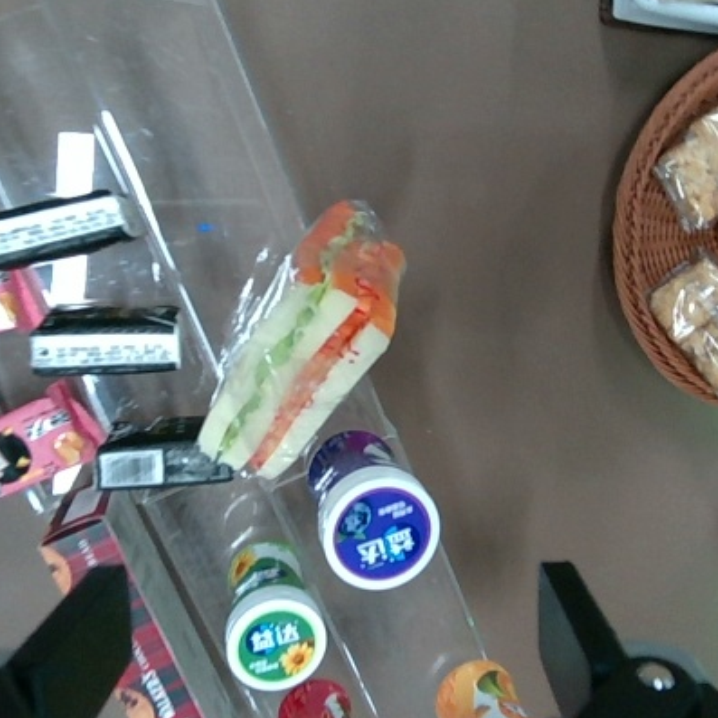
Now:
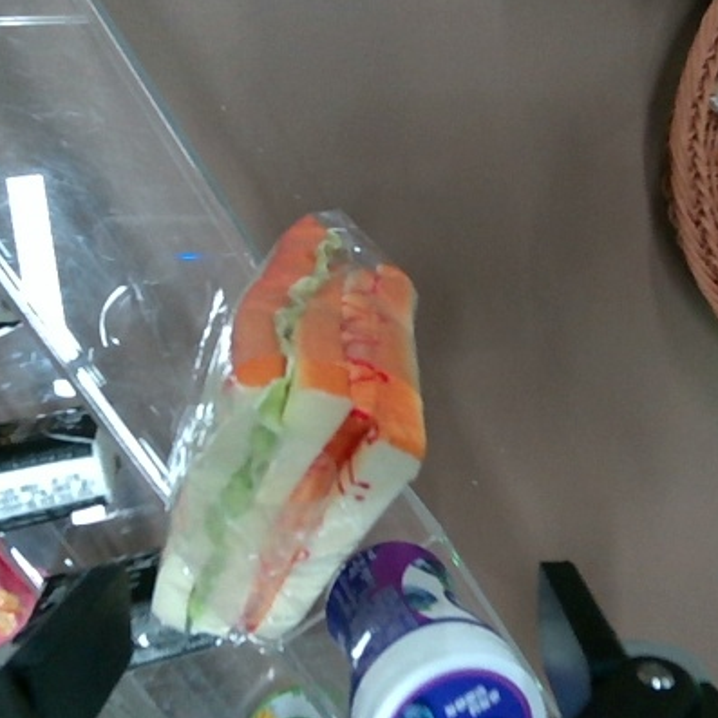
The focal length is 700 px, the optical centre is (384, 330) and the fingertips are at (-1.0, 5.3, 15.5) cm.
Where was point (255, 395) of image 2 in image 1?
[306, 289]
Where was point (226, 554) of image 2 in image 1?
[262, 395]
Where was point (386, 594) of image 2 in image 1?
[352, 454]
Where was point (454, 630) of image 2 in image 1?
[392, 469]
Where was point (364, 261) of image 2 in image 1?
[375, 236]
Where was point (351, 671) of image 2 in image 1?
[322, 491]
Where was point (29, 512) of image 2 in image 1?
[125, 364]
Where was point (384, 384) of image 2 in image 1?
[376, 300]
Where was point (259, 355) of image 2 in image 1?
[310, 268]
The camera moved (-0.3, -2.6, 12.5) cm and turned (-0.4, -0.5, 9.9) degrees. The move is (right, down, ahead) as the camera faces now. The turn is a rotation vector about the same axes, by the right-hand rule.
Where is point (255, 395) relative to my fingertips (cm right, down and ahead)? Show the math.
Same point in image 1: (306, 289)
Lens distortion: small
Corrected for the turn = (306, 289) rotated by (0.4, 0.5, -9.9) degrees = (306, 298)
Disparity in y = 298 - 395 = -97 px
Pixels from centre = 298 - 330 = -32 px
Depth = (focal length · move down - pixels from centre · move ahead) / disparity = (700 · (-2.6) - (-32) · 12.5) / (-97) = (-1820 - (-400)) / (-97) = -1420 / (-97) = 14.6 cm
Right of the camera = (x - centre x) · depth / focal length = (255 - 384) · 14.6 / 700 = -2.7 cm
Down from the camera = (y - centre y) · depth / focal length = (395 - 330) · 14.6 / 700 = 1.4 cm
From the fingertips = (right, down, depth) - fingertips = (-2.7, 1.4, 14.6) - (-1.0, 5.3, 15.5) = (-1.7, -3.9, -0.9) cm
Between the fingers? no
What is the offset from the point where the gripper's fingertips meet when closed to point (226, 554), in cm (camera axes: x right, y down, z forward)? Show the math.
Same point in image 1: (262, 395)
Lens distortion: small
Corrected for the turn = (262, 395) rotated by (0.4, 0.5, -9.9) degrees = (281, 409)
Disparity in y = 409 - 554 = -145 px
Pixels from centre = 409 - 330 = 79 px
Depth = (focal length · move down - pixels from centre · move ahead) / disparity = (700 · (-2.6) - 79 · 12.5) / (-145) = (-1820 - 987.5) / (-145) = -2807.5 / (-145) = 19.4 cm
Right of the camera = (x - centre x) · depth / focal length = (226 - 384) · 19.4 / 700 = -4.4 cm
Down from the camera = (y - centre y) · depth / focal length = (554 - 330) · 19.4 / 700 = 6.2 cm
From the fingertips = (right, down, depth) - fingertips = (-4.4, 6.2, 19.4) - (-1.0, 5.3, 15.5) = (-3.4, 0.9, 3.9) cm
Between the fingers? no
